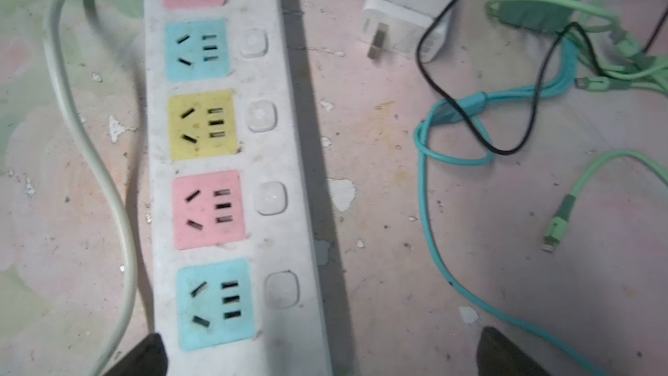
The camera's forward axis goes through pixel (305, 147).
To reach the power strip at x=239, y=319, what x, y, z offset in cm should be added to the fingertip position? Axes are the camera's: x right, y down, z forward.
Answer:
(-3.6, 1.7, 5.4)
